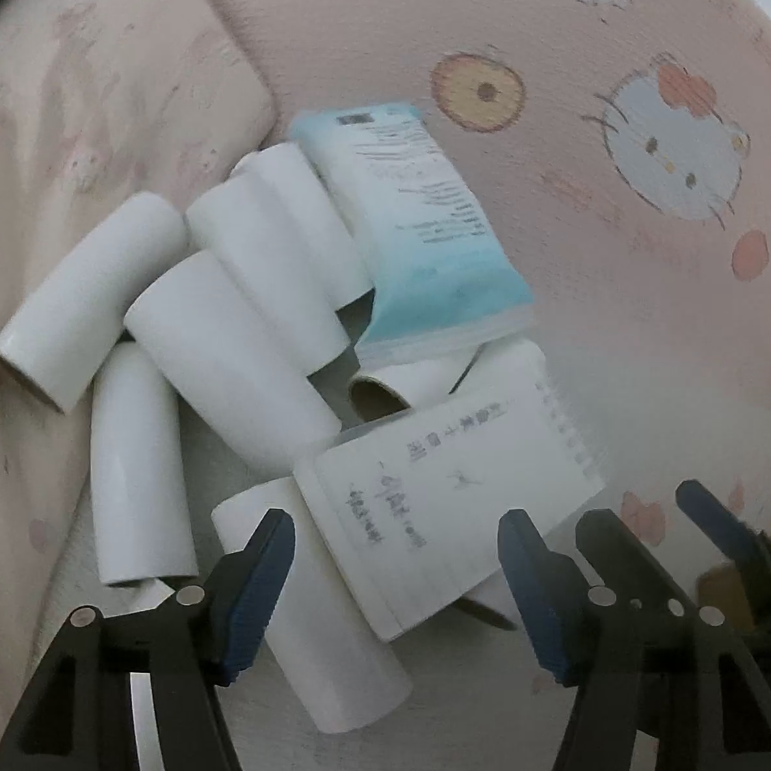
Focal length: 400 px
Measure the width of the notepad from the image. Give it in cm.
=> 7.8 cm
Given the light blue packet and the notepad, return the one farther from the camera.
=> the light blue packet
